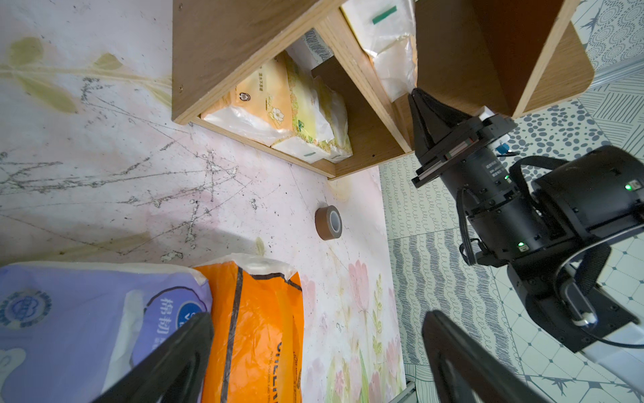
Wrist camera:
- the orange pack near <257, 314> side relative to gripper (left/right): left
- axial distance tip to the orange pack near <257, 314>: 5 centimeters
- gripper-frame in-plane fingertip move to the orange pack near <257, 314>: 4 centimeters left, 6 centimeters down
